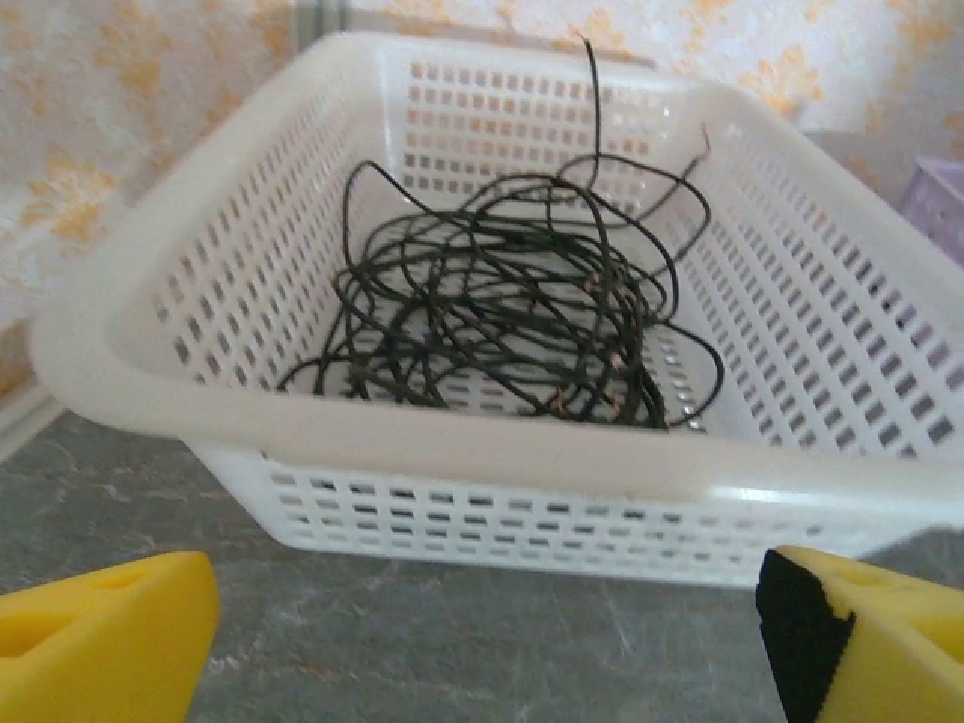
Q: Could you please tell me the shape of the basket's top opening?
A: Roughly rectangular with rounded corners
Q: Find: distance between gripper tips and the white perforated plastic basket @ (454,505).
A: 6.2 centimeters
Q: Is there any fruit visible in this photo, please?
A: No, there isn't any fruit.
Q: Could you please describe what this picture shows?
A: A white perforated plastic basket holding a tangle of dark wires sits on a grey marbled surface in front of floral wallpaper, with yellow gripper fingers at the lower corners.
